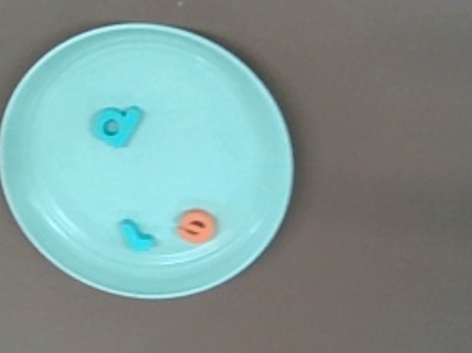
The real-world width of the pale mint-green plate is close to 19.7 centimetres.
The distance from the camera to the pale mint-green plate is 50.2 centimetres.
